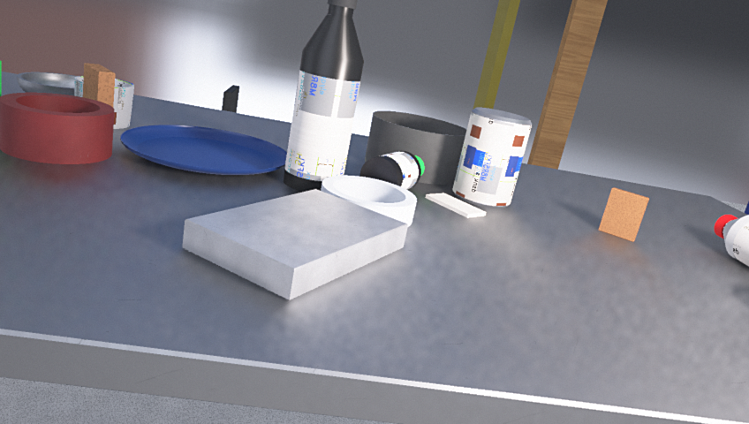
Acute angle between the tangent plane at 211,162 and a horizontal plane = 0 degrees
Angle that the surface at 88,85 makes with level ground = 90 degrees
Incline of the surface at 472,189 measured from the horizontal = 90 degrees
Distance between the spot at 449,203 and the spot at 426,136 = 4.3 inches
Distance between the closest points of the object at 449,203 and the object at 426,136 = 2.0 inches
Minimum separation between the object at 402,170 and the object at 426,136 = 0.7 inches
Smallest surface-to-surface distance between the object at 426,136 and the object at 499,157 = 0.8 inches
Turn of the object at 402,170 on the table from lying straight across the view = 63 degrees
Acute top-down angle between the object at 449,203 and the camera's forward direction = 45 degrees
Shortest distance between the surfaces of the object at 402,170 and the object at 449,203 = 0.7 inches
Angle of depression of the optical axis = 18 degrees
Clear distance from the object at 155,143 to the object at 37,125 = 0.3 inches
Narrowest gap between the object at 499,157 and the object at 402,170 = 1.6 inches
